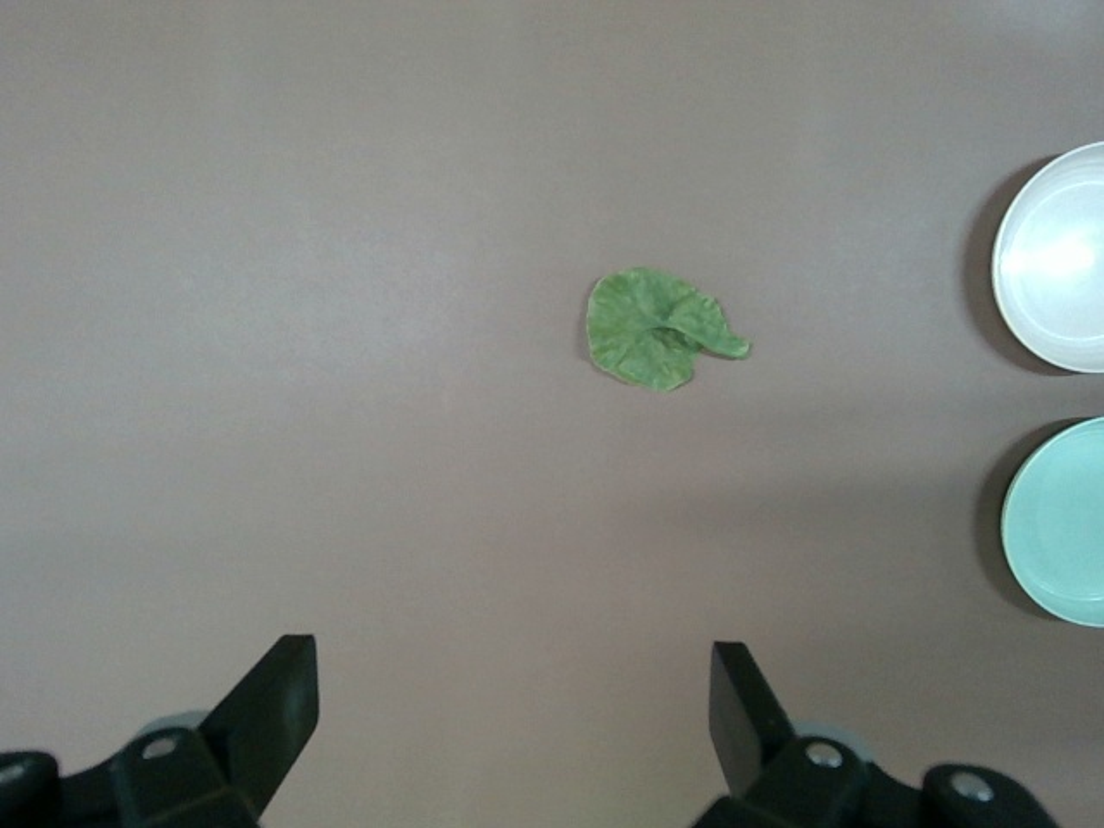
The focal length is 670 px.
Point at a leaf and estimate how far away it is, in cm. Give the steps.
Location: (649, 319)
Opposite edges: (639, 384), (688, 285)
Apparent span = sqrt((688 - 639)^2 + (384 - 285)^2) = 110 px
Actual span: about 9.9 cm
Depth = focal length * actual span / apparent span = 670 * 9.9 / 110 = 60.3 cm
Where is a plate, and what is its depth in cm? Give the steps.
Location: (1047, 250)
Opposite edges: (1047, 164), (1047, 361)
Apparent span = 361 - 164 = 197 px
Actual span: about 17.0 cm
Depth = focal length * actual span / apparent span = 670 * 17.0 / 197 = 57.8 cm
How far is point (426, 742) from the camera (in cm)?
65.5
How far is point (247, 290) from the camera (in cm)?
60.7
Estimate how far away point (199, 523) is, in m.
0.632
